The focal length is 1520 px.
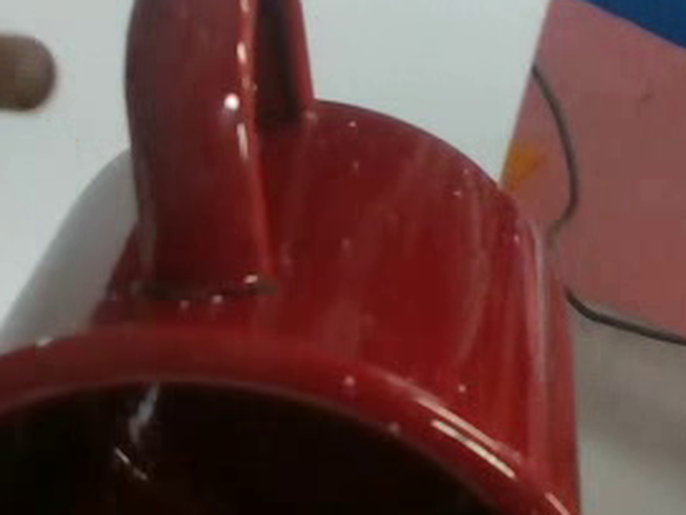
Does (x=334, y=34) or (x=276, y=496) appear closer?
(x=276, y=496)

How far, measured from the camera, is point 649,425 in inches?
49.52

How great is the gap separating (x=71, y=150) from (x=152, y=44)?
39.0 centimetres

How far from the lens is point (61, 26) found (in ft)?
1.77

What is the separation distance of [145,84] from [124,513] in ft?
0.31

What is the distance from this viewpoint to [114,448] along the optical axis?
0.22 meters

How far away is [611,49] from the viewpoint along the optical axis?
1.02m

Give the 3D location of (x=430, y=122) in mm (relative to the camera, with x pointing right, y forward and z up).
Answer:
(33, 588, 52)

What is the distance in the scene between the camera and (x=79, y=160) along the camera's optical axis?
52.1 cm

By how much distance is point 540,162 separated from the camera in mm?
1124

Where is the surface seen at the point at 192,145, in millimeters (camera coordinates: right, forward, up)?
(-14, 138, 10)

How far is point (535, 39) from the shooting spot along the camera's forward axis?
62.9 cm

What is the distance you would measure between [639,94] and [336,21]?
1.678ft

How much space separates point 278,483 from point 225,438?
0.034 ft

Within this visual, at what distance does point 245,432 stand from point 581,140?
917mm

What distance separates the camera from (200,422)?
8.64 inches

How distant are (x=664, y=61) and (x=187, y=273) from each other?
3.030 feet

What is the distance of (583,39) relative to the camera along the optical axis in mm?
1021

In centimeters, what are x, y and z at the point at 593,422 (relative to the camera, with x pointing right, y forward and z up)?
(20.4, 123.7, -13.5)
